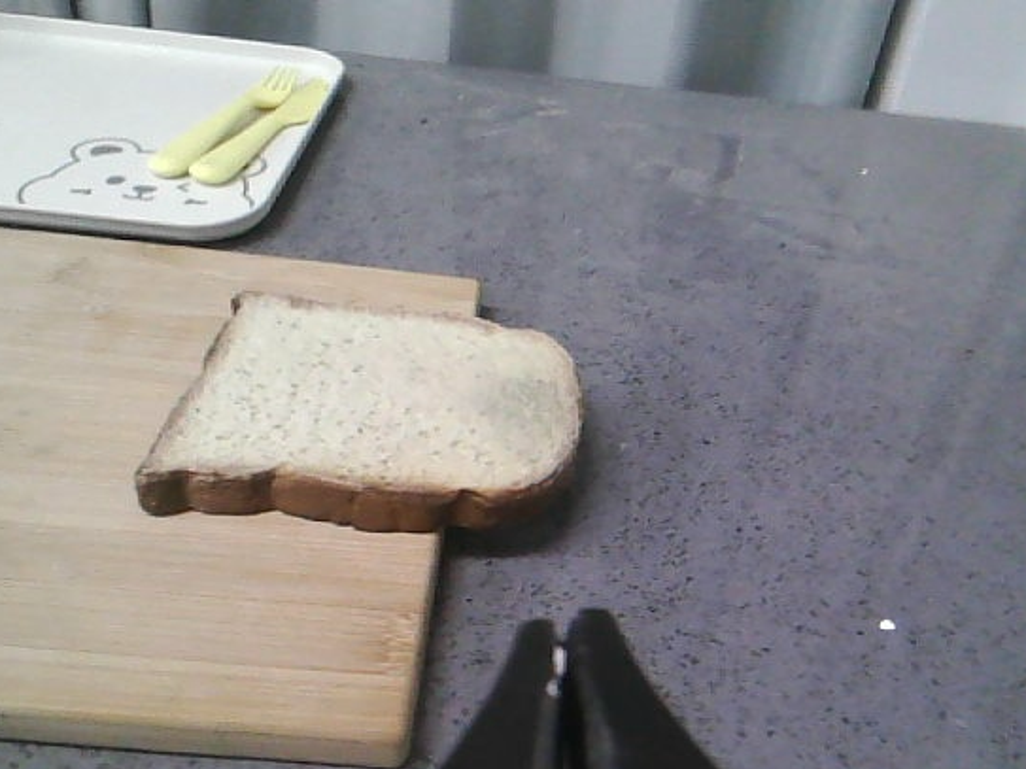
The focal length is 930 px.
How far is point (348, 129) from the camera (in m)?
0.59
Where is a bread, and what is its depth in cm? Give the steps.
Position in the image: (356, 416)
Endpoints: (179, 402), (579, 431)
Apparent size = √((579 − 179)² + (431 − 402)²) = 401 px
True size ≈ 13.6 cm
Distance from the camera = focal length × true size / apparent size = 930 × 13.6 / 401 = 31.5 cm
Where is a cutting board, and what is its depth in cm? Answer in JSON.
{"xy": [263, 633], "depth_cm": 26.8}
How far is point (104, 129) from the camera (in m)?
0.54
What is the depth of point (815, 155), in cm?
63.6
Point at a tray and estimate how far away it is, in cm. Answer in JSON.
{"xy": [68, 102], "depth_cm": 56.5}
